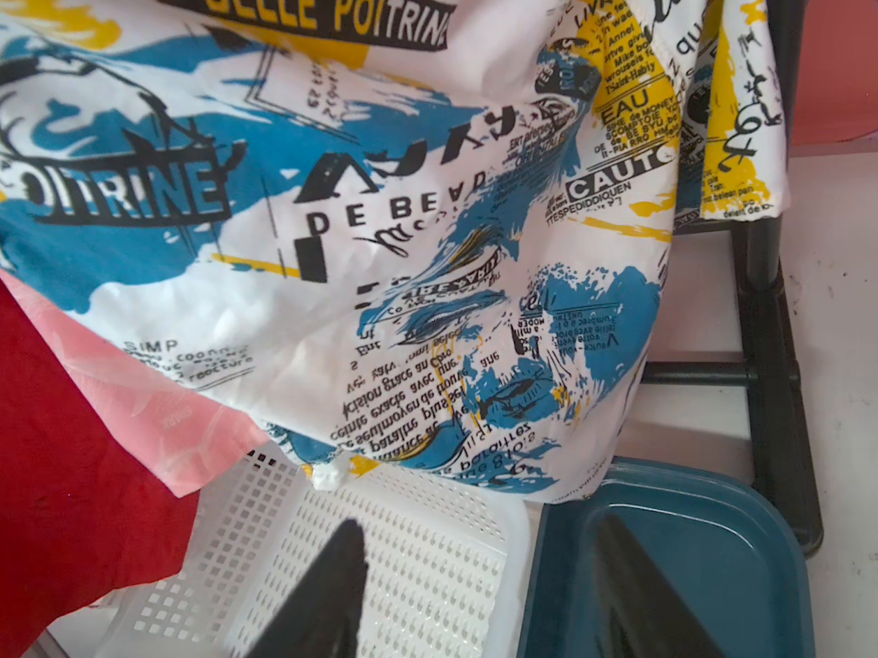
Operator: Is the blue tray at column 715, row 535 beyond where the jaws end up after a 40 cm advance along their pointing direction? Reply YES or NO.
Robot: NO
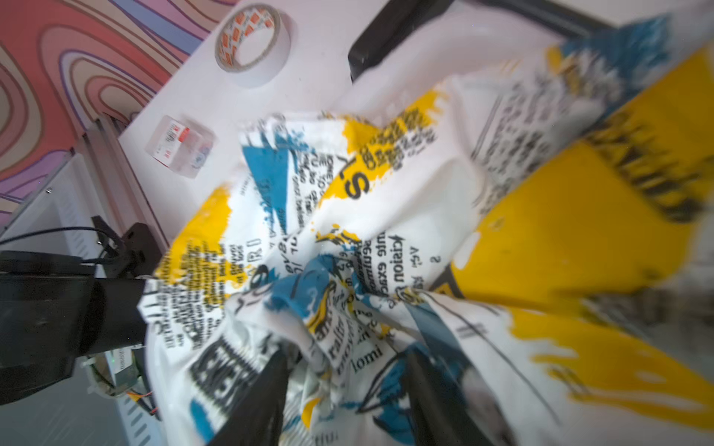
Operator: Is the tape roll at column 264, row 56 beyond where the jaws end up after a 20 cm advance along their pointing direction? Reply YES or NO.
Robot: YES
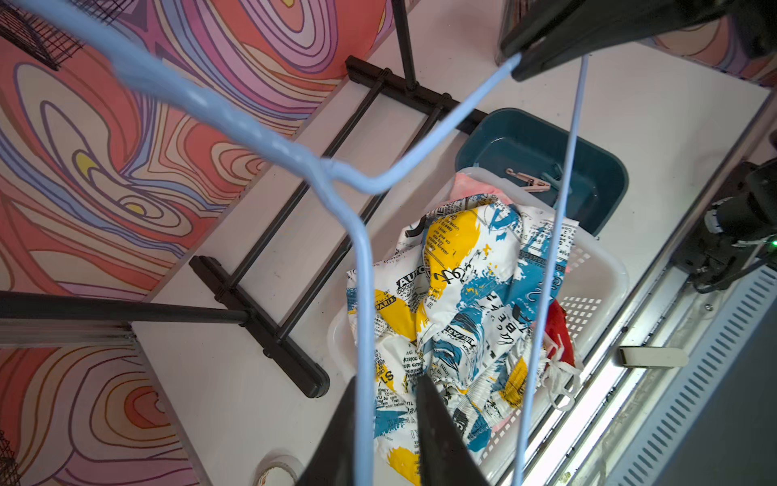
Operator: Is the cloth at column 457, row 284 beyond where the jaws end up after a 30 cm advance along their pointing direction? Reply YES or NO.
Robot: NO
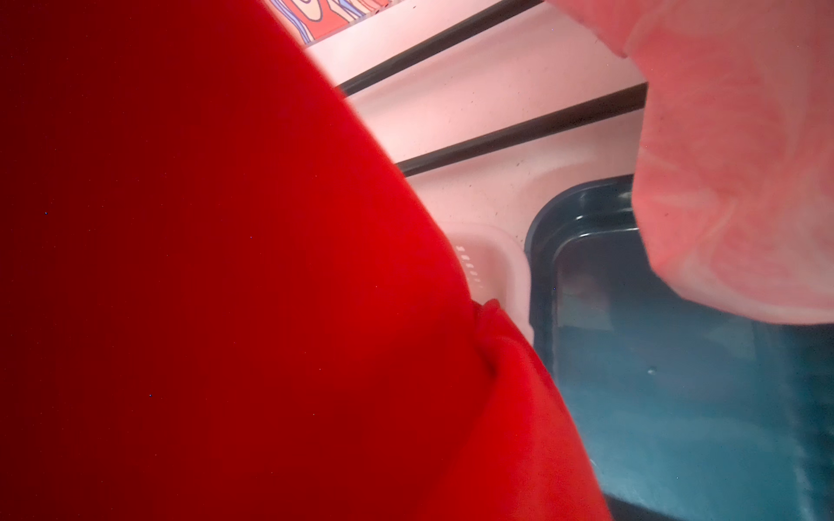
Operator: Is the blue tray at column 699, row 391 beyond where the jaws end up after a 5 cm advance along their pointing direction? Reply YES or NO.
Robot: YES
